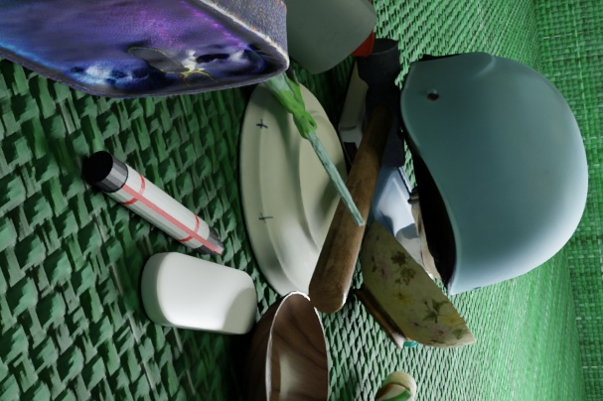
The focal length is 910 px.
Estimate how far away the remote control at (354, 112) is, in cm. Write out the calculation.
Edges: (357, 65), (343, 149)
True size parallel to the image plane ≈ 8.6 cm
Apparent size = √((357 − 343)² + (149 − 65)²) = 85 px
Distance = focal length × true size / apparent size = 910 × 8.6 / 85 = 92.1 cm
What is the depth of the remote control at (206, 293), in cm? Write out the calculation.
Edges: (140, 284), (256, 302)
True size parallel to the image plane ≈ 7.4 cm
Apparent size = √((256 − 140)² + (302 − 284)²) = 117 px
Distance = focal length × true size / apparent size = 910 × 7.4 / 117 = 57.6 cm
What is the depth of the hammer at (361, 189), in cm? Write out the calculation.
Edges: (388, 39), (329, 313)
True size parallel to the image plane ≈ 23.1 cm
Apparent size = √((388 − 329)² + (313 − 39)²) = 280 px
Distance = focal length × true size / apparent size = 910 × 23.1 / 280 = 75.1 cm
